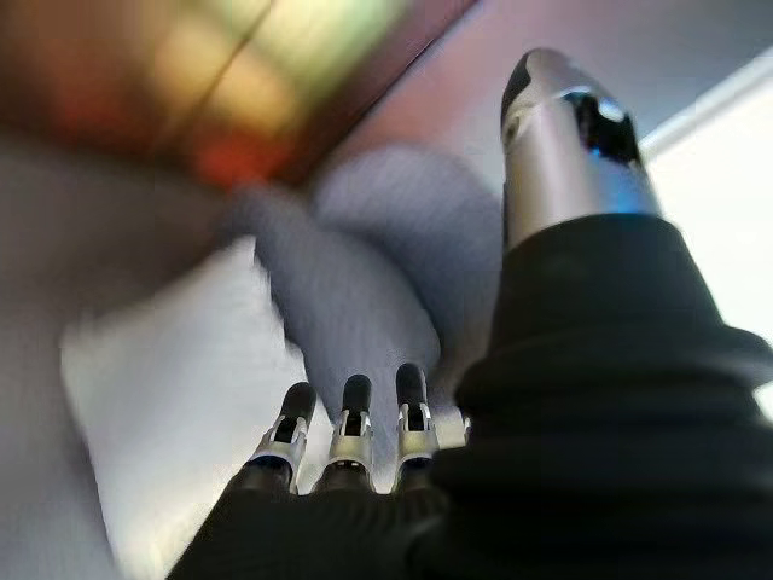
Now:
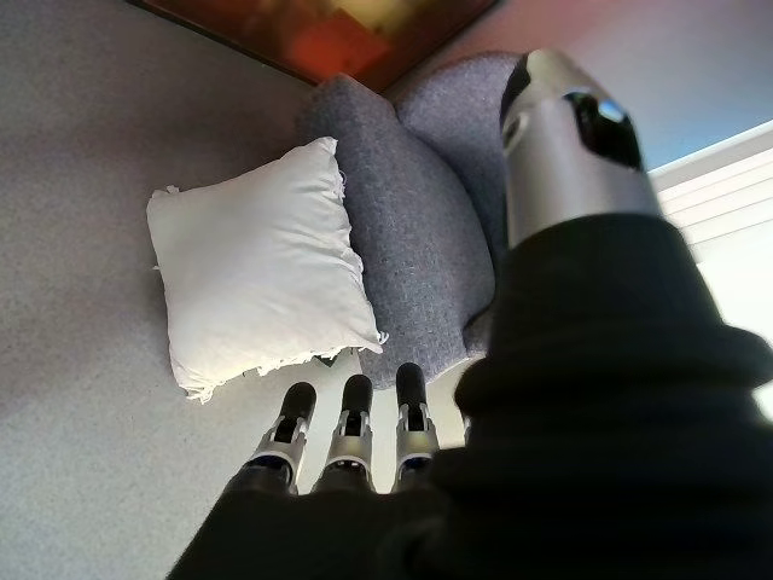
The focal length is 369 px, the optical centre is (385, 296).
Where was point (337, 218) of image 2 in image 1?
[268, 315]
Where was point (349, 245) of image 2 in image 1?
[285, 339]
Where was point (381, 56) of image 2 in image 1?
[288, 156]
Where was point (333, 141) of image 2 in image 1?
[253, 239]
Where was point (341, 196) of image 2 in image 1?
[268, 291]
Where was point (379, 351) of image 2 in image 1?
hidden
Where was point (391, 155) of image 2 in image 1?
[312, 245]
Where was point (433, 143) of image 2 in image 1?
[350, 224]
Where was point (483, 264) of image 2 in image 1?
[425, 324]
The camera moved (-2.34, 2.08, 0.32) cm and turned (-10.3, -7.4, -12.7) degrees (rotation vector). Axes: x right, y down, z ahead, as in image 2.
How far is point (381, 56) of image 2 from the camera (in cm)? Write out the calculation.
Same point in image 1: (288, 156)
Lens distortion: small
Corrected for the turn = (288, 156) rotated by (10.3, 7.4, 12.7) degrees = (373, 63)
Parallax in x = 373 - 381 = -8 px, too small to triangulate
Depth ~ 127.9 cm
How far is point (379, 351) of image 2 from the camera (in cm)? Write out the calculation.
Same point in image 1: hidden, so can't triangulate
Depth ~ 63.5 cm
